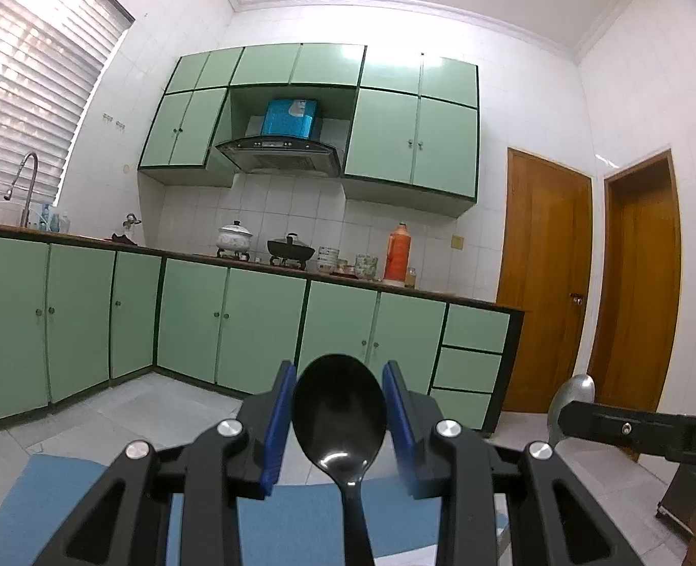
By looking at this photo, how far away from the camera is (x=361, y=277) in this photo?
1.717 meters

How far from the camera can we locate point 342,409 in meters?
0.101

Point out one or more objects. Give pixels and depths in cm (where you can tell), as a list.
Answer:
- blue mat [40, 503]
- black plastic spoon [339, 417]: 10.0 cm

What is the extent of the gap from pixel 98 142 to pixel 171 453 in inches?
88.61

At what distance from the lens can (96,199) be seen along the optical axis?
1497 mm

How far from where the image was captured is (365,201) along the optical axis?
2174 mm

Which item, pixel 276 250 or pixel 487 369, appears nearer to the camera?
pixel 487 369

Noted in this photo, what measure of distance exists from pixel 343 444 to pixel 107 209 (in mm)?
2304

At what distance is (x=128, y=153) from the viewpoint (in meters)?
1.705

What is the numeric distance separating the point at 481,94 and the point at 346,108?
1.184 meters

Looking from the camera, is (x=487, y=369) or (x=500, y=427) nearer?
(x=487, y=369)

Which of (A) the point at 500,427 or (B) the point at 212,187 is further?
(B) the point at 212,187

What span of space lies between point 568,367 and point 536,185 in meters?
1.497

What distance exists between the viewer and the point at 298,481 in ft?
3.295

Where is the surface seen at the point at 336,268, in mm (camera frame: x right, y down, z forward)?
(-67, -79, 1763)

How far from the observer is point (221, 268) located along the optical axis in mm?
1673

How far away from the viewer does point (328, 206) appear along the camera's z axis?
2191mm

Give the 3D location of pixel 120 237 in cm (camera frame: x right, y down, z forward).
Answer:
(-127.9, -26.7, 141.7)
